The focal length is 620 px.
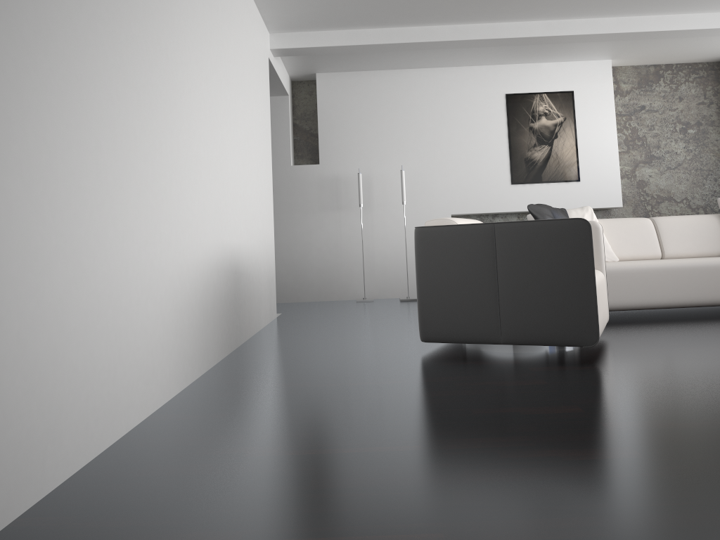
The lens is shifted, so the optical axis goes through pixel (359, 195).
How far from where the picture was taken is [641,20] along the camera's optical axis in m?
5.50

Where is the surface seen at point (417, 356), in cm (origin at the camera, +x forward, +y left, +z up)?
(315, -29, -82)

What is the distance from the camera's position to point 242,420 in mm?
2083

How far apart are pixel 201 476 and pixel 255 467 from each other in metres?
0.14

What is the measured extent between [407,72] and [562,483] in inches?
227

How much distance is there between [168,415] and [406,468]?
1.02m

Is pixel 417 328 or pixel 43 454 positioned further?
pixel 417 328

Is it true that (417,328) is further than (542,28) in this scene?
No

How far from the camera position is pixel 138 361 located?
2124 mm

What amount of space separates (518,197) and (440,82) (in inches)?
60.0

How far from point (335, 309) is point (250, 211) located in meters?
1.83

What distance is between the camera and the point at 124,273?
2.03 meters

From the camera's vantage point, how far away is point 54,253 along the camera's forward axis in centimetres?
159

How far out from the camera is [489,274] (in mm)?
3128

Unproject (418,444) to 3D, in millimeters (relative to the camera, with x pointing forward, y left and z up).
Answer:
(1760, -167, -706)

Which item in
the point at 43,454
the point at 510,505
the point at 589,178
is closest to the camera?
the point at 510,505

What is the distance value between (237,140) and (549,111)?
4.07 metres

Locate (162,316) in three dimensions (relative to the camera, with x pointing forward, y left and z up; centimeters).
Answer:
(239, 76, -46)

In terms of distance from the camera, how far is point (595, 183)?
6.71 m

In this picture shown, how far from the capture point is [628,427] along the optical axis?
1.83 meters

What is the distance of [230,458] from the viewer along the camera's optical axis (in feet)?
5.61

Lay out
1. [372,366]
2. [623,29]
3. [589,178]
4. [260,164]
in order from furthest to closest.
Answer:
[589,178] > [623,29] > [260,164] > [372,366]

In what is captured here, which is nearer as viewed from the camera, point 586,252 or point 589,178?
point 586,252
